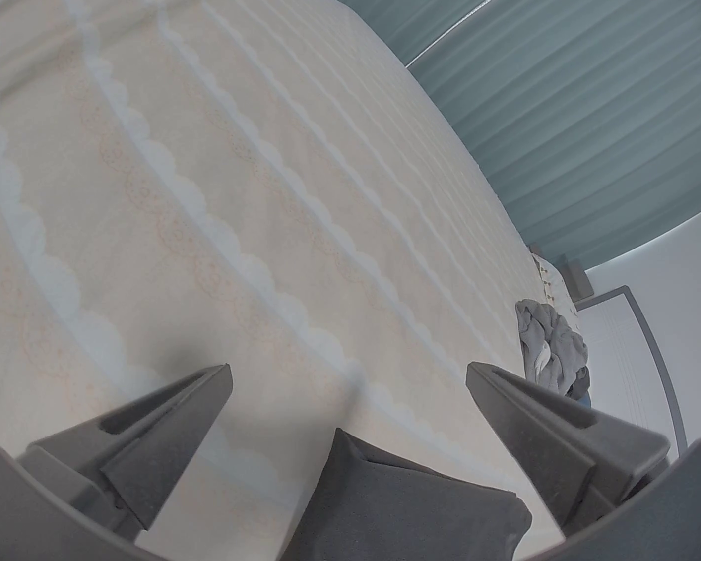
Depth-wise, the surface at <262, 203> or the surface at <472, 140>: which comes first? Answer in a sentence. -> Comparing the surface at <262, 203> and the surface at <472, 140>, the smaller distance from the camera belongs to the surface at <262, 203>.
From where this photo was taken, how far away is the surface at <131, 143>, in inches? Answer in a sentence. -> In camera coordinates, the surface at <131, 143> has a depth of 3.9 in.
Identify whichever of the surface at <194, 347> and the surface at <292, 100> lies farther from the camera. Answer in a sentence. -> From the camera's viewpoint, the farther of the surface at <194, 347> and the surface at <292, 100> is the surface at <292, 100>.
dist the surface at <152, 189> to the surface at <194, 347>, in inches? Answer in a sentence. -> Taking depth into account, the surface at <152, 189> and the surface at <194, 347> are 3.2 in apart.
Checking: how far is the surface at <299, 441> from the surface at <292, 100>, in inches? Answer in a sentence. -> Taking depth into account, the surface at <299, 441> and the surface at <292, 100> are 10.7 in apart.
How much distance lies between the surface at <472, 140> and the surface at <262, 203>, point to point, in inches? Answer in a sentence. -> The surface at <472, 140> and the surface at <262, 203> are 58.0 in apart.
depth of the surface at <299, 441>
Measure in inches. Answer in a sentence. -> The picture puts the surface at <299, 441> at a depth of 4.8 in.
